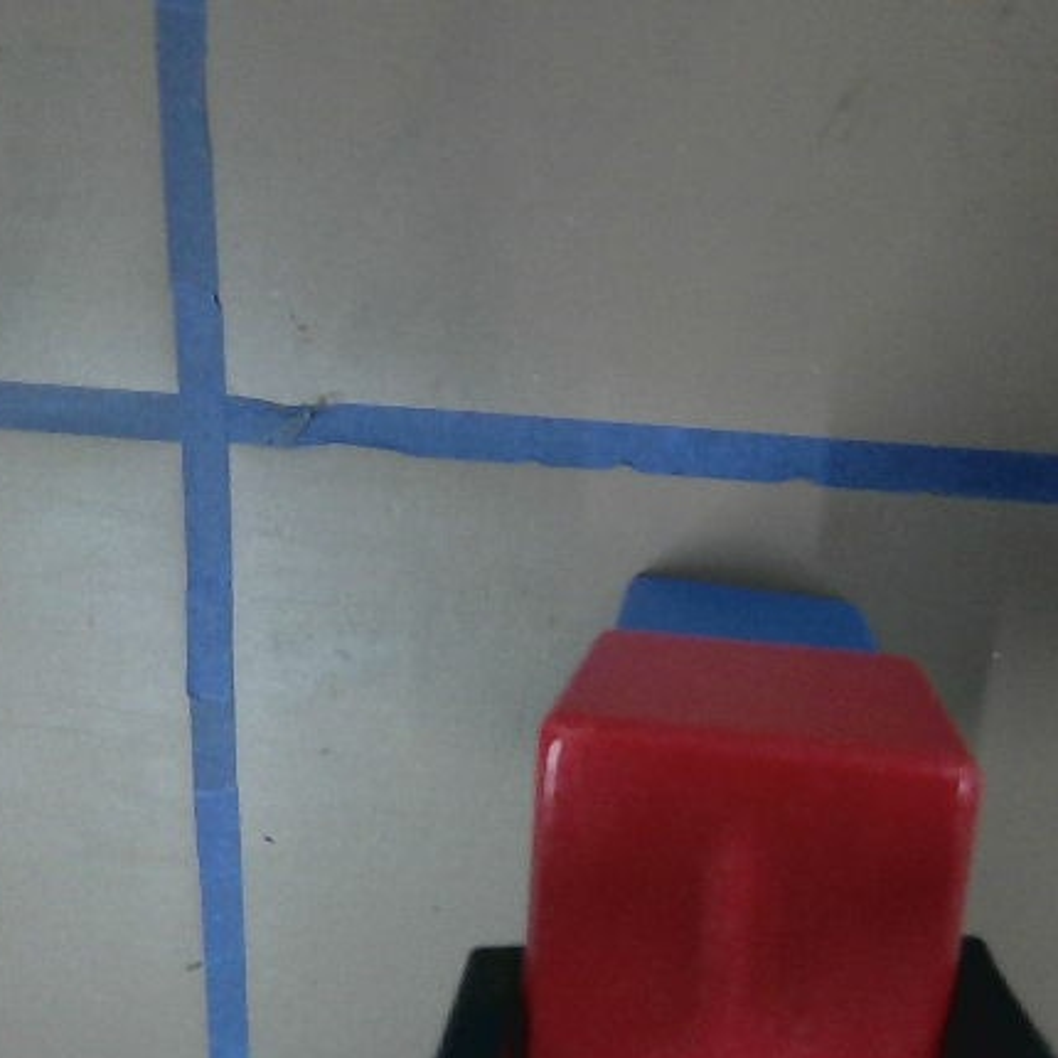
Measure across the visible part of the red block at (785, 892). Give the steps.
Physical size ≈ 4.7 cm
Edges: (536, 861), (961, 914)
Apparent size = √((961 − 536)² + (914 − 861)²) = 428 px
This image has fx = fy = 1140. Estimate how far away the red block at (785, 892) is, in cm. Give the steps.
Distance = focal length × physical size / apparent size = 1140 × 4.7 / 428 = 12.5 cm
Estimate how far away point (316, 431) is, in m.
0.23
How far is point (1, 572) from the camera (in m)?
0.25
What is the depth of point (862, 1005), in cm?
12.7
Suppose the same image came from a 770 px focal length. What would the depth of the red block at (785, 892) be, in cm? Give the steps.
Distance = focal length × physical size / apparent size = 770 × 4.7 / 428 = 8.5 cm
